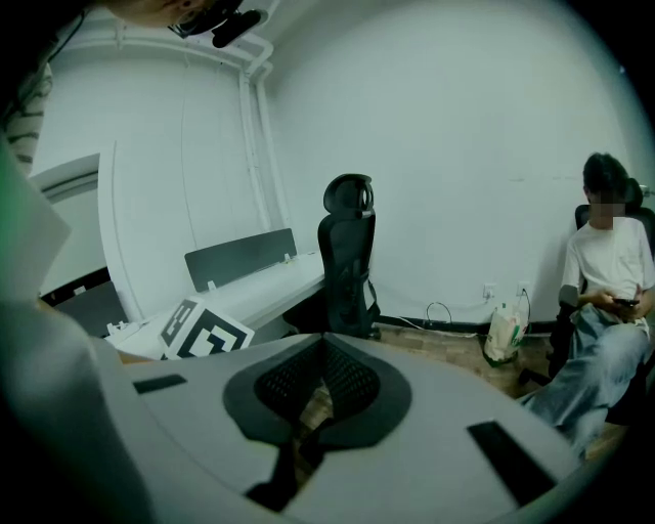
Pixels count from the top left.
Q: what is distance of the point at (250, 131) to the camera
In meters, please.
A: 1.029 m
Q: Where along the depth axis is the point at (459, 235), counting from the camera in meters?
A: 0.797 m
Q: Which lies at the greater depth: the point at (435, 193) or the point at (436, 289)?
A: the point at (436, 289)
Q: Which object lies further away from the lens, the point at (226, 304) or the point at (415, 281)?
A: the point at (415, 281)
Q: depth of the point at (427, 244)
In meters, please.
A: 0.926 m
